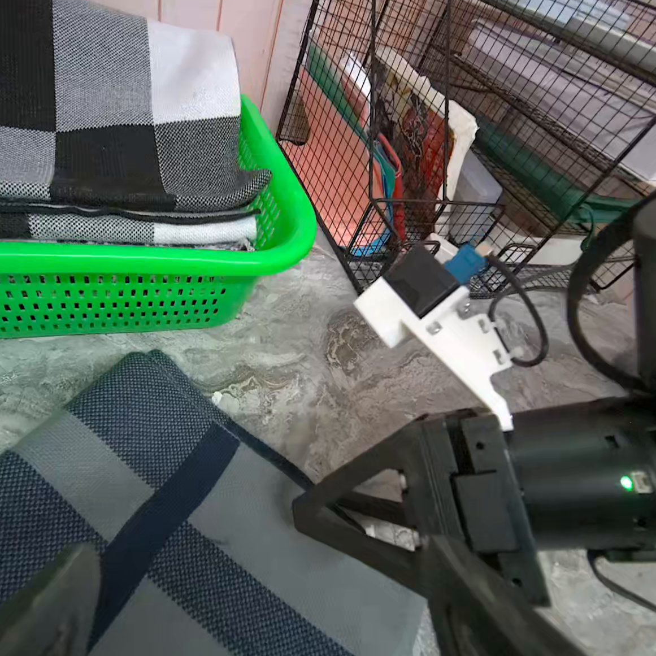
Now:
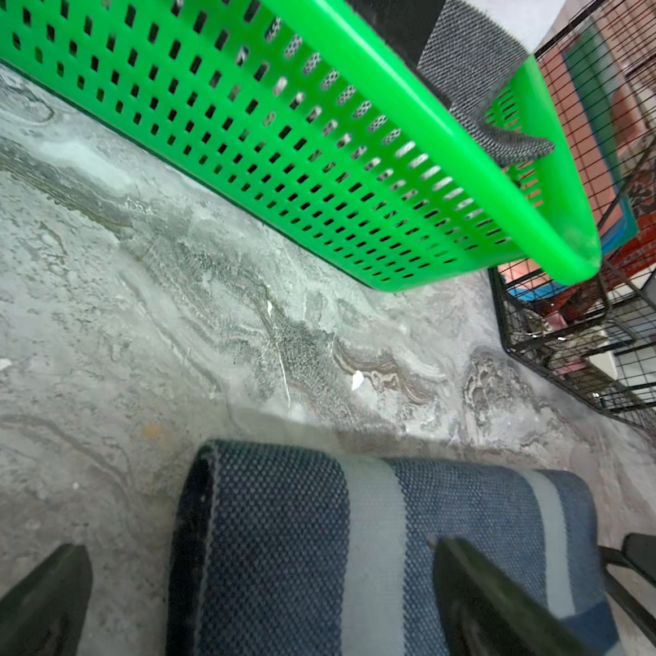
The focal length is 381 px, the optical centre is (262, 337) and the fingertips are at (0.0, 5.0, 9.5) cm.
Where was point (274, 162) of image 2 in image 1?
[79, 307]
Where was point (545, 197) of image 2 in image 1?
[280, 208]
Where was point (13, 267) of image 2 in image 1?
out of view
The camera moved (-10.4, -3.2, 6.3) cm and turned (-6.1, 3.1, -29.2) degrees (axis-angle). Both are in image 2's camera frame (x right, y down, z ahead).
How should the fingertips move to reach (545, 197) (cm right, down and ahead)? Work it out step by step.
Match in image 1: (280, 208)
Lens distortion: small
With the camera's turn undone = (280, 208) rotated by (6.1, -3.1, 29.2) degrees = (334, 185)
Parallax in x = 334 - 545 = -211 px
Pixels from centre = 334 - 262 = 72 px
Depth = (focal length * move right - pixels from centre * move ahead) / parallax = (381 * (-10.4) - 72 * 6.3) / (-211) = (-3962.4 - 453.6) / (-211) = -4416 / (-211) = 20.9 cm
Right of the camera ≈ 15.6 cm
Down from the camera ≈ -7.2 cm
From the fingertips = (right, down, depth) - fingertips = (15.6, -7.2, 20.9) - (0.0, 5.0, 9.5) = (15.6, -12.2, 11.4) cm
Between the fingers? no
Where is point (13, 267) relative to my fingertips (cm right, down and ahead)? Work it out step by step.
Match in image 1: out of view, so can't triangulate
Depth ≈ 12.7 cm
Right of the camera = (x - centre x) * depth / focal length = (13 - 262) * 12.7 / 381 = -8.3 cm
Down from the camera = (y - centre y) * depth / focal length = (267 - 337) * 12.7 / 381 = -2.3 cm
From the fingertips = (right, down, depth) - fingertips = (-8.3, -2.3, 12.7) - (0.0, 5.0, 9.5) = (-8.3, -7.3, 3.2) cm
Between the fingers? no
